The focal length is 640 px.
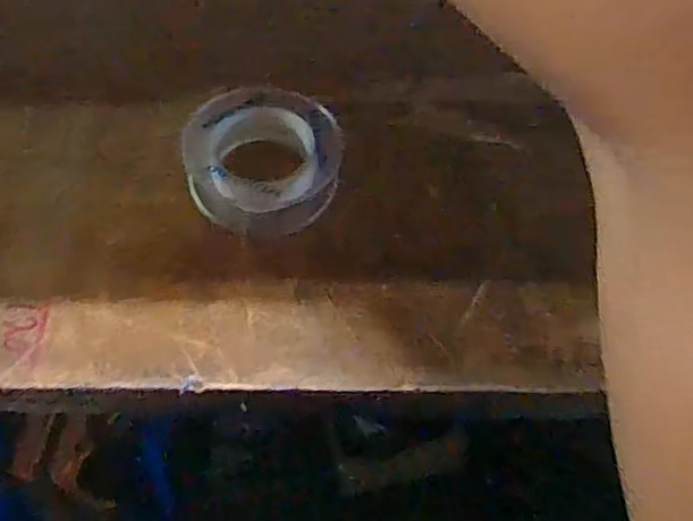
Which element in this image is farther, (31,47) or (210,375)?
(31,47)

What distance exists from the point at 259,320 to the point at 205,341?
2.0cm

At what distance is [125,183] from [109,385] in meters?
0.09

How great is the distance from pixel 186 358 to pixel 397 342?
0.07m

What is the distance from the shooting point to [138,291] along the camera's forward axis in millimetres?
228

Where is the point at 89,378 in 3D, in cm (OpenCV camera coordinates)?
(-8.6, 3.9, 21.0)

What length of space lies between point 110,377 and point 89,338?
1.7cm

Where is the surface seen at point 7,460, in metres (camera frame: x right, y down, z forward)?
(-0.336, 0.198, 0.621)

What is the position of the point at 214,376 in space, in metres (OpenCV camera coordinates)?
(-0.045, 0.039, 0.215)

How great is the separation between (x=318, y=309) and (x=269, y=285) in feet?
0.07

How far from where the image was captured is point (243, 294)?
0.23 m

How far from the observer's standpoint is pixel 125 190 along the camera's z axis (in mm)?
250

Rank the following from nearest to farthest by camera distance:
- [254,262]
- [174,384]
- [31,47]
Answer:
[174,384] → [254,262] → [31,47]

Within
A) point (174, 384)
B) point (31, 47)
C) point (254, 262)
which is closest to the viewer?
point (174, 384)

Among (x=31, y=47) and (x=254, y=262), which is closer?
(x=254, y=262)

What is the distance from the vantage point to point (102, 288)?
22.7 cm

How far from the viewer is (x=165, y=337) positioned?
22.0cm

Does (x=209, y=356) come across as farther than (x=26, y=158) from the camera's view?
No

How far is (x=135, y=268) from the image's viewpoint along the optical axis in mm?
233

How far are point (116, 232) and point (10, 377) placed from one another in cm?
6.4

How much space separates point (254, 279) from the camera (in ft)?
0.78

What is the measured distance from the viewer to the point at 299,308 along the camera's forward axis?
0.23 m

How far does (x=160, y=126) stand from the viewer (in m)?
0.27
